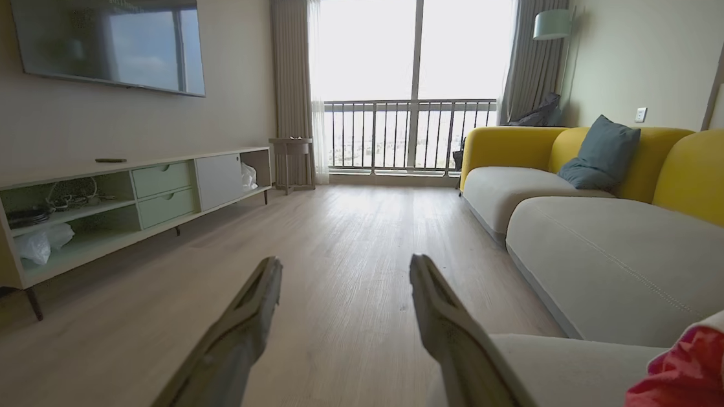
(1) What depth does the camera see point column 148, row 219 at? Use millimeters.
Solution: 1480 millimeters.
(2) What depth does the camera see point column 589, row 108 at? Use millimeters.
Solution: 2575 millimeters.
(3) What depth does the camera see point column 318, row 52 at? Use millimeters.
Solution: 3314 millimeters.
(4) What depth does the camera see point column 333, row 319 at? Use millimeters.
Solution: 1106 millimeters.
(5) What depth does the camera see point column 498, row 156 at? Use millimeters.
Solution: 2595 millimeters.
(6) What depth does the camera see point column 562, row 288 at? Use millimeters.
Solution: 1011 millimeters.
